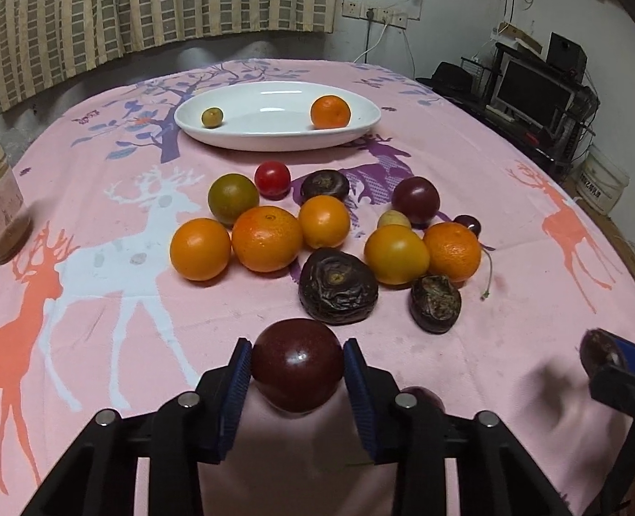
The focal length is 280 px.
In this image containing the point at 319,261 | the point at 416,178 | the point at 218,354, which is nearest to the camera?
the point at 218,354

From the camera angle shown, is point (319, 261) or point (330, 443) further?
point (319, 261)

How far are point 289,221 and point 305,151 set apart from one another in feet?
0.476

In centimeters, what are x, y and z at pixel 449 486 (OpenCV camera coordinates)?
(6.9, 11.0, 9.5)

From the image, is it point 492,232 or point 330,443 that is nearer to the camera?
point 330,443

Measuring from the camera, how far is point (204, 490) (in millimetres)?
87

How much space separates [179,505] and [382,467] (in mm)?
101

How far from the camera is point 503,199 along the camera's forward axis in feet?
0.904

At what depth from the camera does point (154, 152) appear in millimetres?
273

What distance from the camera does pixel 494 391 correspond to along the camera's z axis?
13.0 centimetres

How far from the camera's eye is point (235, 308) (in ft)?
0.507

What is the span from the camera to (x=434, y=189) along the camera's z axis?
20.8cm

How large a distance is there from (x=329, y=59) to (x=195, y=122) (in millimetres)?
1043

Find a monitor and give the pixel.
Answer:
(530,89)

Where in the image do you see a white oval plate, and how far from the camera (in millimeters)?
(277, 133), 230 millimeters

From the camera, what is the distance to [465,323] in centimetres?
16.1

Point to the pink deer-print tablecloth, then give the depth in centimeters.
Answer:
(530, 260), 21.0 centimeters

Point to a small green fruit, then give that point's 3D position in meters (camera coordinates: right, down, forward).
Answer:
(212, 118), at (-0.122, -0.171, 0.295)

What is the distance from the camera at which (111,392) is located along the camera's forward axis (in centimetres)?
10.8

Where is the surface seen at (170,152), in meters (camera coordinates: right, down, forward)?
(-0.162, -0.121, 0.271)

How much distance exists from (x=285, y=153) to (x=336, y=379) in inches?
9.02

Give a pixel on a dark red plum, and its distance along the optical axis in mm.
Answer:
(297, 366), 104 mm

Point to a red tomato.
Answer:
(272, 179)
